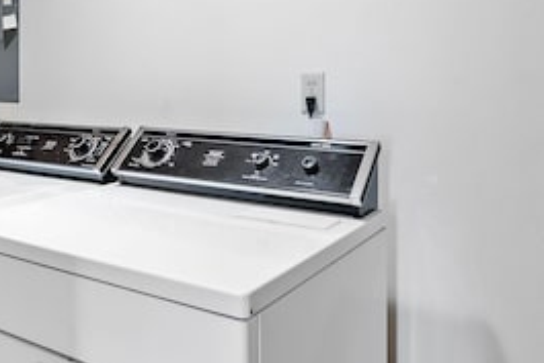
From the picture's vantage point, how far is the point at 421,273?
1679mm

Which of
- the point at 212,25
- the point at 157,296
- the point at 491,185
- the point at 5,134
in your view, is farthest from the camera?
the point at 5,134

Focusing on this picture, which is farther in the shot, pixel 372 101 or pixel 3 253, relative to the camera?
pixel 372 101

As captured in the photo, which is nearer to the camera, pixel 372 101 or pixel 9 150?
pixel 372 101

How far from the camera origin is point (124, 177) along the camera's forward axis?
1.84 m

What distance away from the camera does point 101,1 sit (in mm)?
2098

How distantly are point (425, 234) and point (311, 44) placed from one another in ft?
1.95

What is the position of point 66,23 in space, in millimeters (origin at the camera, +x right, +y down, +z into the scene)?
(-793, -606, 2201)

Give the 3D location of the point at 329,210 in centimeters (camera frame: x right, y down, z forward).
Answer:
(13, 6, 156)

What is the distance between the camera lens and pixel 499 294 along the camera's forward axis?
1600mm

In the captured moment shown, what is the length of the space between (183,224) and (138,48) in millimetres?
873

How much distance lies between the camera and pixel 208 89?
6.33 ft

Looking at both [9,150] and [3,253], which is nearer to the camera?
[3,253]

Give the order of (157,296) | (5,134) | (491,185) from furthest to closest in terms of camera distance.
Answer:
(5,134) → (491,185) → (157,296)

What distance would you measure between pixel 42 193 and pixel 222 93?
0.63 metres

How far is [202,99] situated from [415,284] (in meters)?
0.82

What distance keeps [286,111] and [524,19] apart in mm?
664

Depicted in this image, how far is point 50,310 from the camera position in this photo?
1.22 meters

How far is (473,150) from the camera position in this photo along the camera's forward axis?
1574 millimetres

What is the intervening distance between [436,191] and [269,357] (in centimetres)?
73

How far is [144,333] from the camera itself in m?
1.11

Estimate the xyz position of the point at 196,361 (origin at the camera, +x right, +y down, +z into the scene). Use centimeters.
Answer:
(-13, 29, 107)

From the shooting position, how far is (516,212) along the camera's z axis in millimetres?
1551
